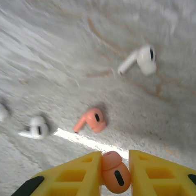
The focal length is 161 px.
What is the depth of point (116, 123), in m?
0.142
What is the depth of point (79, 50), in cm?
14.6
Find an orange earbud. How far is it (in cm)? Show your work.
Pixel: (116, 176)
Opposite edges: (102, 178), (126, 167)
Size in the image = sqrt((126 - 102)**2 + (178 - 167)**2) = 26 px
Real size ~ 1.4 cm
Distance = focal length * real size / size in the image = 161 * 1.4 / 26 = 8.7 cm
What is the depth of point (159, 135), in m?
0.135
